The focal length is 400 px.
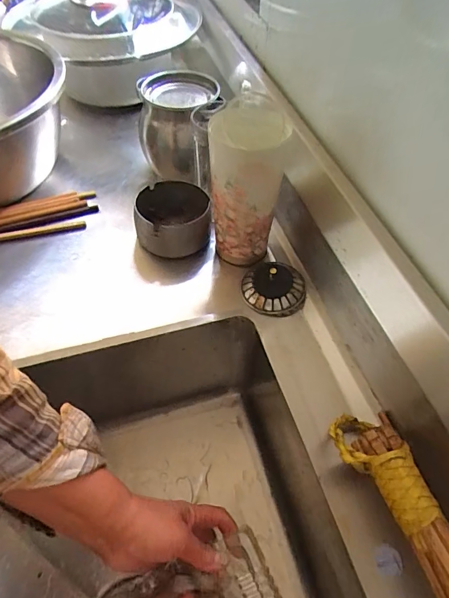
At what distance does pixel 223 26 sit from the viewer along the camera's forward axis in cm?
71.0

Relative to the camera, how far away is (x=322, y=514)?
519mm

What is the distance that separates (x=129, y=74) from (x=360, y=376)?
576 mm

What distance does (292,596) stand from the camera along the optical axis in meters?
0.458

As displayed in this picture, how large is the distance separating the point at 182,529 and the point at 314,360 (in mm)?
212

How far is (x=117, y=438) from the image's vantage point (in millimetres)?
555

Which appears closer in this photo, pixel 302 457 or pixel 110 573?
pixel 110 573

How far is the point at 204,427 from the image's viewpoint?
1.907ft

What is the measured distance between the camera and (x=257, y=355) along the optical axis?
25.26 inches

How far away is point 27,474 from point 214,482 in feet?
0.914

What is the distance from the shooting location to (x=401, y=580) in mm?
318

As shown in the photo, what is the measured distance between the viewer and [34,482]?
1.083 feet

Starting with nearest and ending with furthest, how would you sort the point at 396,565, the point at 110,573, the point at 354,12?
the point at 396,565
the point at 354,12
the point at 110,573

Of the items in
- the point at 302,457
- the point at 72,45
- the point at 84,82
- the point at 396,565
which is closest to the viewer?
the point at 396,565

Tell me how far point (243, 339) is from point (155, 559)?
9.84 inches

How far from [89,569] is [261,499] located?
22.4 cm

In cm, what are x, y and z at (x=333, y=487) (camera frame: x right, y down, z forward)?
(10.0, 17.3, 36.9)

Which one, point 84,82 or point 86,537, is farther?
point 84,82

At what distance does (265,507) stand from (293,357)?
8.75 inches

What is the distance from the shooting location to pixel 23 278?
19.17 inches

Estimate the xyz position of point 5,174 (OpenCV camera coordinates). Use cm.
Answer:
(-29.6, -16.8, 54.3)

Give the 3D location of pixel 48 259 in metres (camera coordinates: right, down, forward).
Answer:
(-0.222, -0.049, 0.507)
